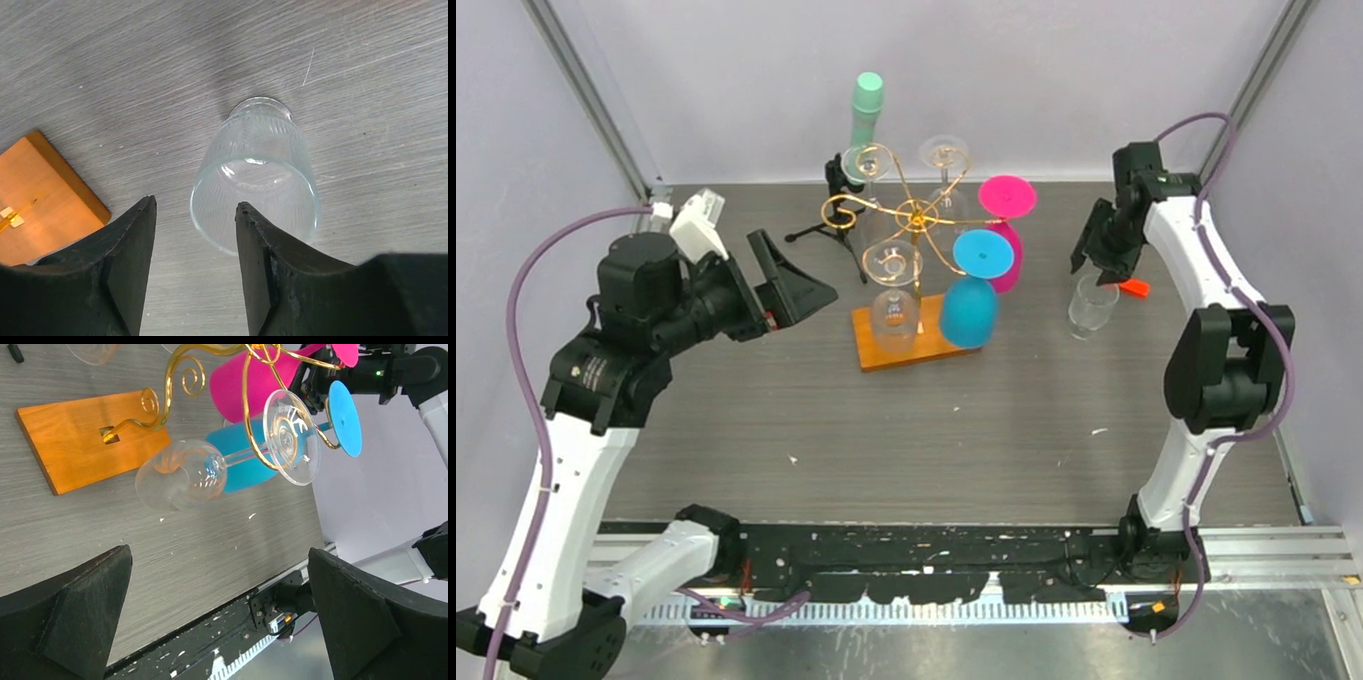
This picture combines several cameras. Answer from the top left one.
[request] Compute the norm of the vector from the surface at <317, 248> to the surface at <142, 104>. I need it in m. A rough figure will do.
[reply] Roughly 0.22 meters in a straight line.
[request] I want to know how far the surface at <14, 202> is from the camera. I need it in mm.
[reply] It's about 314 millimeters away.
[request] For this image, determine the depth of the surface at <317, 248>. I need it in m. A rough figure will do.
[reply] Estimated at 0.31 meters.
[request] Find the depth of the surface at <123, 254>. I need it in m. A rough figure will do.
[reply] The depth is 0.08 meters.
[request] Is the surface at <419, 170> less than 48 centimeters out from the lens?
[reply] Yes.
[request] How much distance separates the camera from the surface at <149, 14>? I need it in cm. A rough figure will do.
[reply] About 22 centimeters.
